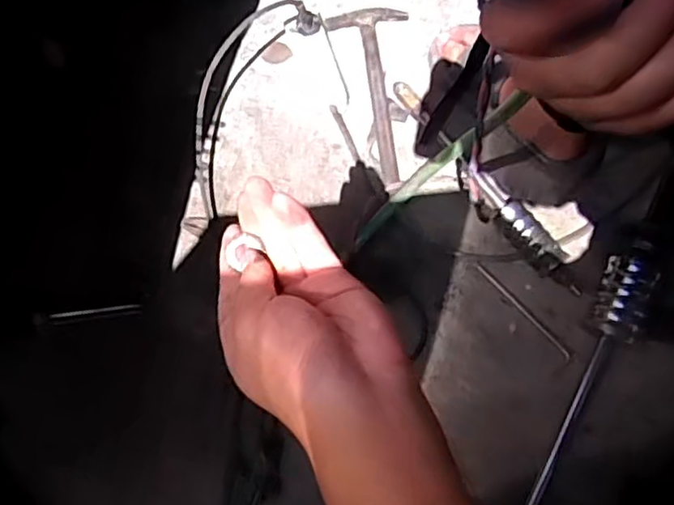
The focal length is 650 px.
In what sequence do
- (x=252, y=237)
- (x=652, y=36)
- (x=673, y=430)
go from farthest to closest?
(x=673, y=430) > (x=252, y=237) > (x=652, y=36)

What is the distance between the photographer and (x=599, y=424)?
2.691ft

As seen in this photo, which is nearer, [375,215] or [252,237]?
[252,237]

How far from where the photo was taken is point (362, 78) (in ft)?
3.105

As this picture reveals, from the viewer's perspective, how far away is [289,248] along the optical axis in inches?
14.36

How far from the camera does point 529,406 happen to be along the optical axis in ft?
2.726

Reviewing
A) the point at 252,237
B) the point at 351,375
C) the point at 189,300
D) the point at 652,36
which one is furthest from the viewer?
the point at 189,300

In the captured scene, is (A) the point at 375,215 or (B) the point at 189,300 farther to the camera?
(B) the point at 189,300

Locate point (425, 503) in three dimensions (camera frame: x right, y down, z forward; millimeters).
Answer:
(39, 110, 283)

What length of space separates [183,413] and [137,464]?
8.6cm

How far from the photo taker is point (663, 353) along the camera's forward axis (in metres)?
0.818

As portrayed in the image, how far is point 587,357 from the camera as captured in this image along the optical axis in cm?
83.4

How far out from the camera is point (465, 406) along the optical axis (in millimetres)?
831

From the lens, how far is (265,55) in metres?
0.974

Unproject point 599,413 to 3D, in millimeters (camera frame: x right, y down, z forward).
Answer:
(335, 205, 823)

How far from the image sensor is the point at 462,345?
0.844 meters

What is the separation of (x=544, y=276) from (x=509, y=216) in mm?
89

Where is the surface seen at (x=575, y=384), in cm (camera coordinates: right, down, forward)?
(30.7, 17.0, 83.2)

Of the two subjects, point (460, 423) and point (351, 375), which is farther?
point (460, 423)

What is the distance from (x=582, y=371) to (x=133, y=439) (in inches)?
23.46

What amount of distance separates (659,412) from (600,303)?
0.160 metres

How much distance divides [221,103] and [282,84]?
0.096 metres

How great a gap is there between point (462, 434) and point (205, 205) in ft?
1.536
